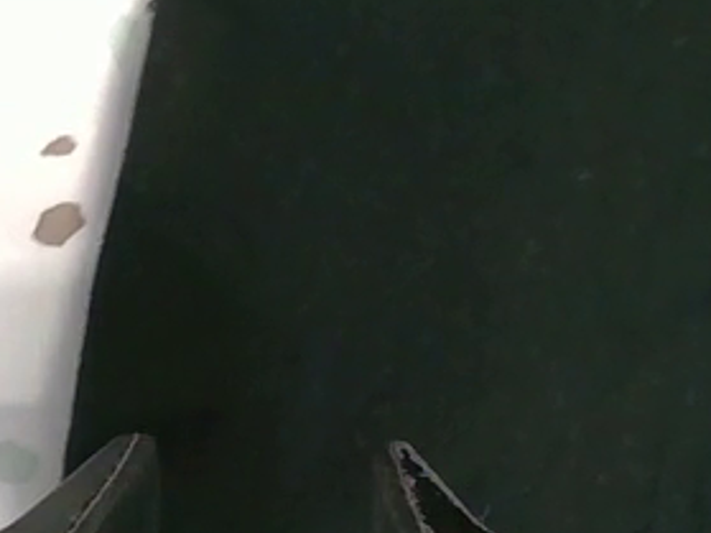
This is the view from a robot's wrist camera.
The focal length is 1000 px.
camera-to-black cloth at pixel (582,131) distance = 19.7cm.
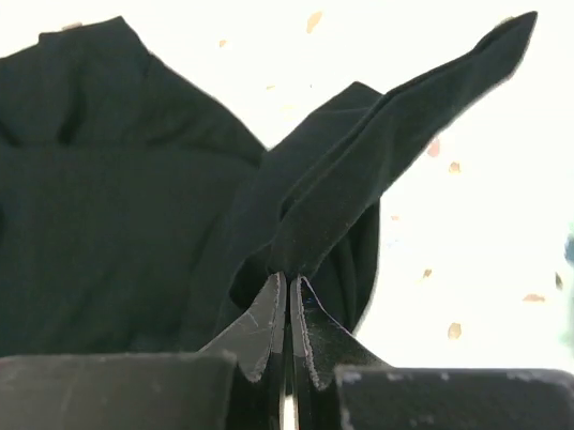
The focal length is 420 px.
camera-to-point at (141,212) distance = 33.1cm.
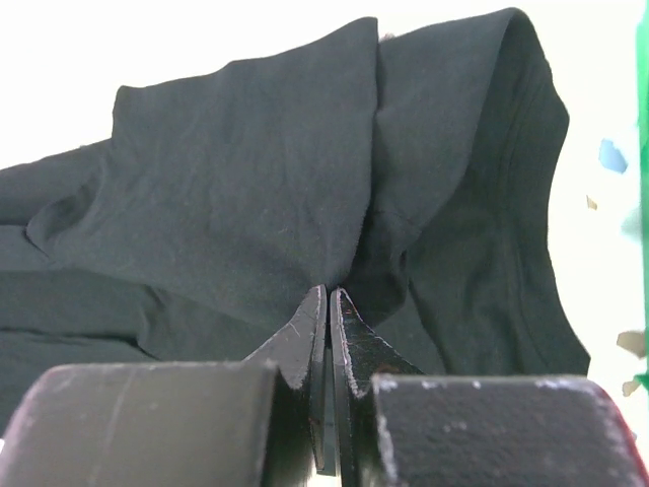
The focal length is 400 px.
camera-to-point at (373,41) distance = 19.3cm.
